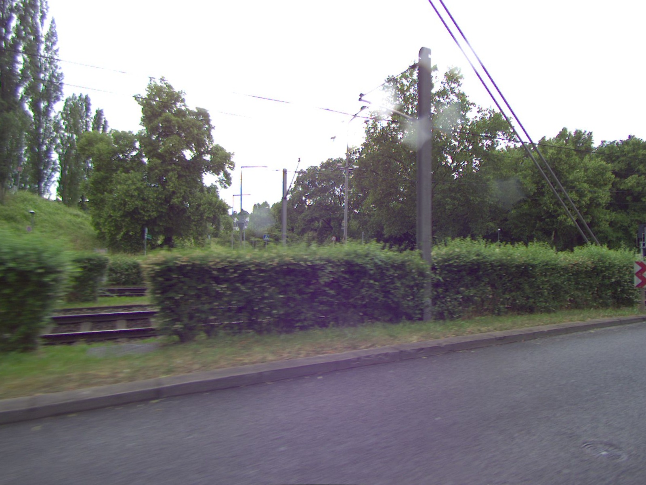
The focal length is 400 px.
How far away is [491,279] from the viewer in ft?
29.2

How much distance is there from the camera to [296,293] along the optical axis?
661cm

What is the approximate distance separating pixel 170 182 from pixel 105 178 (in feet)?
19.2

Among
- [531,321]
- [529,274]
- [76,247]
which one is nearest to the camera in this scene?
[531,321]

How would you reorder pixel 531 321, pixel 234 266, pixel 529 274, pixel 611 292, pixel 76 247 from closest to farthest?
pixel 234 266 → pixel 531 321 → pixel 529 274 → pixel 611 292 → pixel 76 247

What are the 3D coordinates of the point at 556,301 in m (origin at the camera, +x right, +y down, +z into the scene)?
(5.75, 1.39, 9.85)

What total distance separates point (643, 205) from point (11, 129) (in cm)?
5994

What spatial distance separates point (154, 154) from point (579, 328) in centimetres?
3472

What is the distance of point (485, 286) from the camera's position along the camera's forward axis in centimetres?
865

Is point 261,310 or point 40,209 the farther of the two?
point 40,209

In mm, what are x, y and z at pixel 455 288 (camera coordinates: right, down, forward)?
(2742, 924, 8248)

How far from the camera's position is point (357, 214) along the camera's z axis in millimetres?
54723

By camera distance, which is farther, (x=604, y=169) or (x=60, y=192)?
(x=60, y=192)

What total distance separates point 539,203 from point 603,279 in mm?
27602

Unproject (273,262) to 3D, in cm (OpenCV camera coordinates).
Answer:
(-79, 31, 635)

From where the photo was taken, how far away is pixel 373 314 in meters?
7.46

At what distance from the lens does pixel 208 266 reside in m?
5.92

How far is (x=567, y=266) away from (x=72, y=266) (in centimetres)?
1046

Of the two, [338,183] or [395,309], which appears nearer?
[395,309]

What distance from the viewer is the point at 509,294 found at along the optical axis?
359 inches

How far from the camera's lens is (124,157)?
35.3 m

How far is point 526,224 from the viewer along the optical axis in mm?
38003

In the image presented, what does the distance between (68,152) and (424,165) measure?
57866 mm
